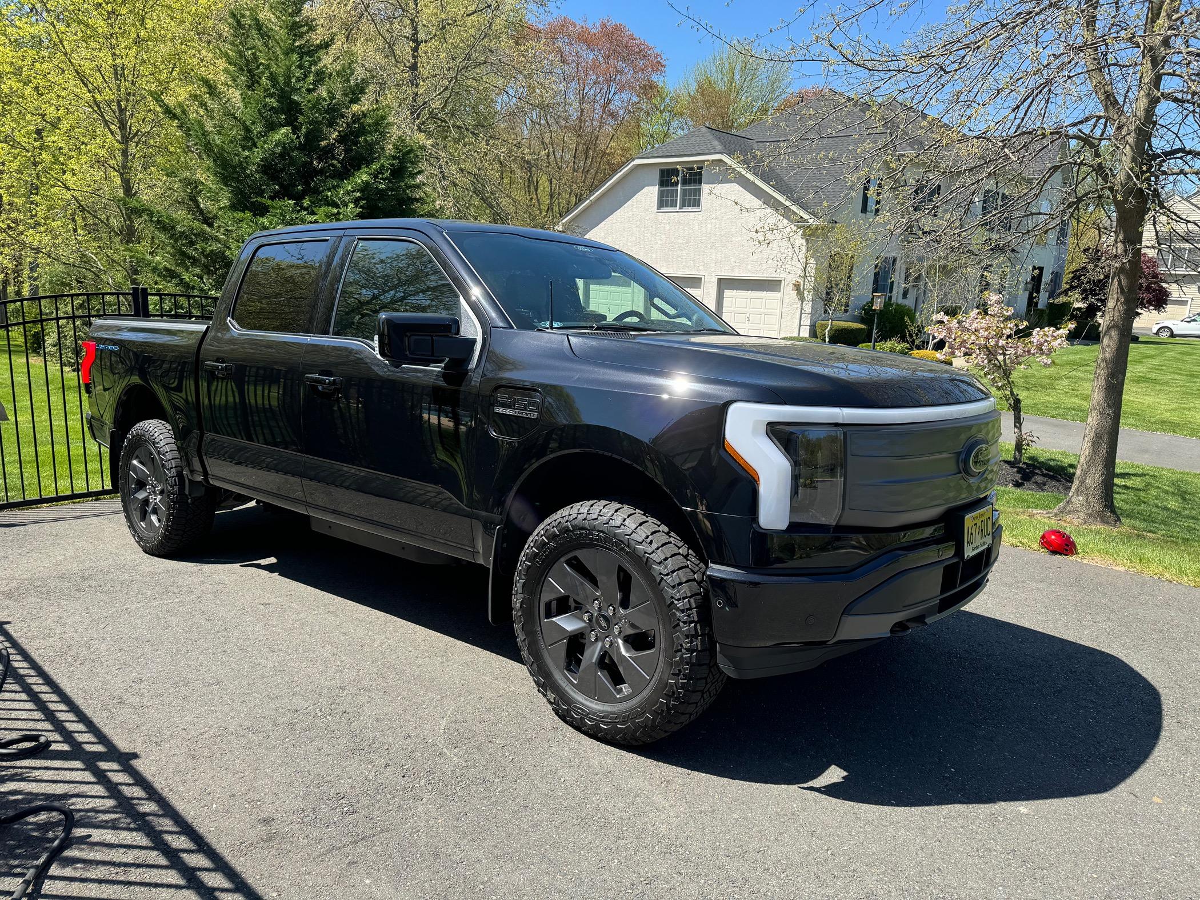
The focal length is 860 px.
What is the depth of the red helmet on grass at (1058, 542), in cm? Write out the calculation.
Endpoints: (1039, 539), (1076, 545)
Actual size ≈ 27.9 cm
Apparent size = √((1076 - 1039)² + (545 - 539)²) = 37 px
Distance = focal length × actual size / apparent size = 860 × 27.9 / 37 = 648.5 cm
